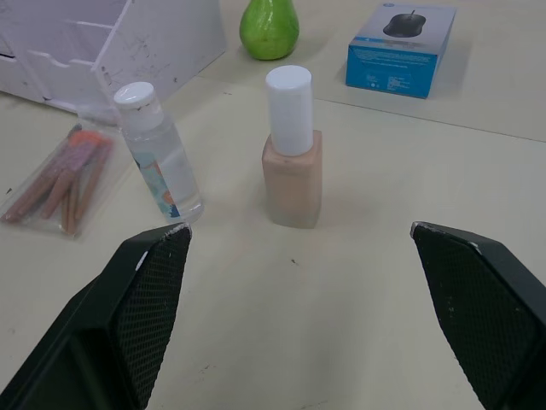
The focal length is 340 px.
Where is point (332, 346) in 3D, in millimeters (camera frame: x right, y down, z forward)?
(31, 75, 176)

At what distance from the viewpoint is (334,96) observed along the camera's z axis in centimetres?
33.9

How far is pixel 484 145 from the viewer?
27.0 cm

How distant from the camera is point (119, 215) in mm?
253

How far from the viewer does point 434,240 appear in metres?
0.091

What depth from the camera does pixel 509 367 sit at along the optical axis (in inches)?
2.49

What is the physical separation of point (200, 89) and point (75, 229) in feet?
0.674

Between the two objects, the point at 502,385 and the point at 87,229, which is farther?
the point at 87,229

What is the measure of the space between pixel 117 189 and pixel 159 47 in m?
0.161

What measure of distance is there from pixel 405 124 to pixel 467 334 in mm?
255

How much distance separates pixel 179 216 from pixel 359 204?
12.9 centimetres

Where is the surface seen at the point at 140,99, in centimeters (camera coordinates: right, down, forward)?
(-7.1, -5.6, 17.9)

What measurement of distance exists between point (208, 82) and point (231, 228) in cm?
22.1

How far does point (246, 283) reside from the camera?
0.677 ft

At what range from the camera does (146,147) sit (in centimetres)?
19.7

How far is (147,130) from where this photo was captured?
190mm

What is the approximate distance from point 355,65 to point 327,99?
43mm

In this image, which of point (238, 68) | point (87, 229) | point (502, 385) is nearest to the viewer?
point (502, 385)

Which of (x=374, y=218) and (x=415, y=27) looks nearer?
(x=374, y=218)

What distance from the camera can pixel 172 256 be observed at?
8.8cm

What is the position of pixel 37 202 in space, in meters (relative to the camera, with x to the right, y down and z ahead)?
(-0.192, -0.001, 0.271)

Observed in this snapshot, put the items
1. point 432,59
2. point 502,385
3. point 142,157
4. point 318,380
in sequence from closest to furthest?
point 502,385 → point 318,380 → point 142,157 → point 432,59

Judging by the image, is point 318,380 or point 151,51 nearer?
point 318,380
